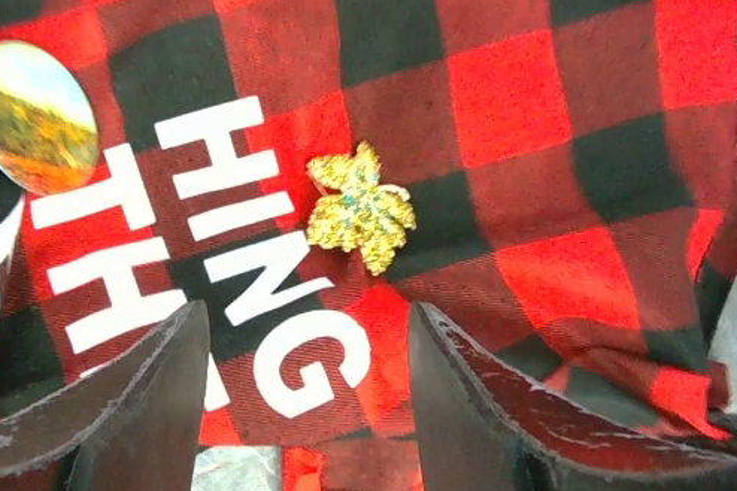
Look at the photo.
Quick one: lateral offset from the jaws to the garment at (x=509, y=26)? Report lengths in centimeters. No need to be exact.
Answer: 7 cm right.
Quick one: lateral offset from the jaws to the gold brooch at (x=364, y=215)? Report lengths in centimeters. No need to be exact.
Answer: 2 cm right.
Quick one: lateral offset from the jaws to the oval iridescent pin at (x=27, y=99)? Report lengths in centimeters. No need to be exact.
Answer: 8 cm left.
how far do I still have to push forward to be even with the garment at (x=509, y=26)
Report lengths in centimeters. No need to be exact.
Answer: 11 cm.
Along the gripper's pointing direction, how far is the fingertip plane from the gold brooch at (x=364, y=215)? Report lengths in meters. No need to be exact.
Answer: 0.06 m.
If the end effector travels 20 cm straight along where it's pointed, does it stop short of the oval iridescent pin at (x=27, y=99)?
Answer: No.
